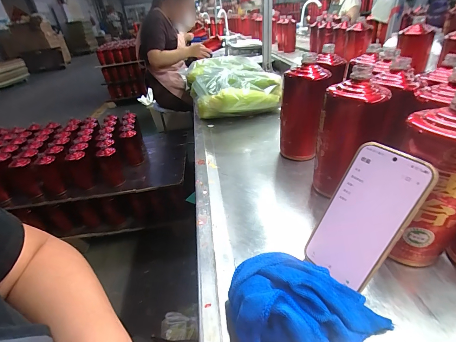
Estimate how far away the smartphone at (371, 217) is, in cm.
26.8
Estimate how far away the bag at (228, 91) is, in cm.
82.7
